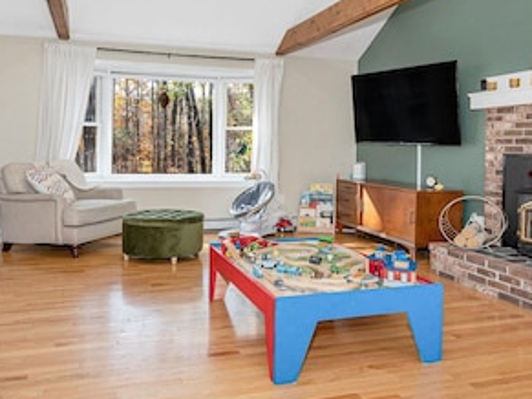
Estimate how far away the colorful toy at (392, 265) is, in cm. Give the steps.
Edge pixels: (367, 264), (417, 264)
Real size ≈ 25.5 cm
Size in pixels = 417 − 367 = 50 px
Focal length ≈ 550 px
Depth = focal length × real size ÷ size in pixels = 550 × 25.5 ÷ 50 = 280.5 cm
